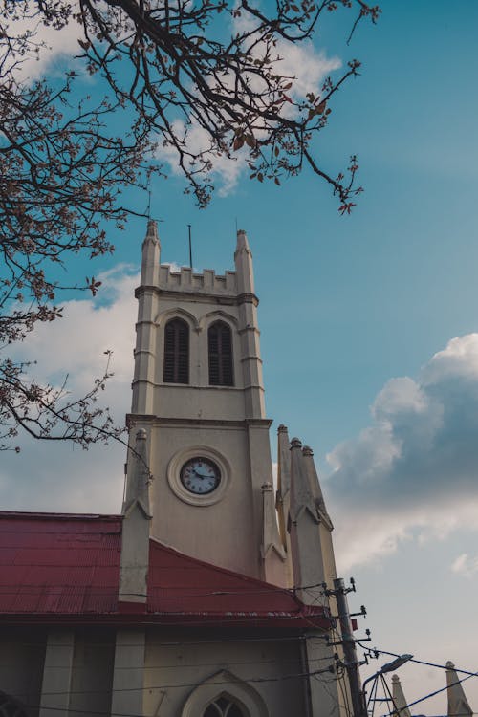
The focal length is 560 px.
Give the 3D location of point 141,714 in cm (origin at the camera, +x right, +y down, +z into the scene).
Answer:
(-169, 621, 977)

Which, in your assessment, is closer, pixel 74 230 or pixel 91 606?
pixel 74 230

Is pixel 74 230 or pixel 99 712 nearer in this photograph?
pixel 74 230

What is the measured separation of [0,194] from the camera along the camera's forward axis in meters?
5.45

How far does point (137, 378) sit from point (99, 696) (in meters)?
11.4

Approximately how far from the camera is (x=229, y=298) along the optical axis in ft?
77.1

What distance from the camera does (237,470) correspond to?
18.8m

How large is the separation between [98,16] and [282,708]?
11.7m

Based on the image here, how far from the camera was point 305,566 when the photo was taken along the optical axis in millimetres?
11984

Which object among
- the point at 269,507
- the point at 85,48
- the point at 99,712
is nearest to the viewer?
the point at 85,48

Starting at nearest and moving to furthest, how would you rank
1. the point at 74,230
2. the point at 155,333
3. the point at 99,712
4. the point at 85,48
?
the point at 85,48, the point at 74,230, the point at 99,712, the point at 155,333

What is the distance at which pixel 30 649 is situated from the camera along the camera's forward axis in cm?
1058

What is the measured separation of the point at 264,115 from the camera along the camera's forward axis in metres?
5.13

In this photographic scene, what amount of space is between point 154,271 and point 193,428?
7652mm

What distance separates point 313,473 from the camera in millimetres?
16234

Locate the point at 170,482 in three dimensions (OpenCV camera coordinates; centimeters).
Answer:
(-220, 398, 1800)

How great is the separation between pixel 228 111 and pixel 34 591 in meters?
10.3

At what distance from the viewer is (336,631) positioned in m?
11.4

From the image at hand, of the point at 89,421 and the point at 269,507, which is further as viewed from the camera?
the point at 269,507

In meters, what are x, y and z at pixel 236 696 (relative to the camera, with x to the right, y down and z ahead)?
(-0.05, 6.57, 10.89)

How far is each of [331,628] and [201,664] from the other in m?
2.67

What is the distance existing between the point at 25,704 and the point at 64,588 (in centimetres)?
215

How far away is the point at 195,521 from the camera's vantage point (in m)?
17.5
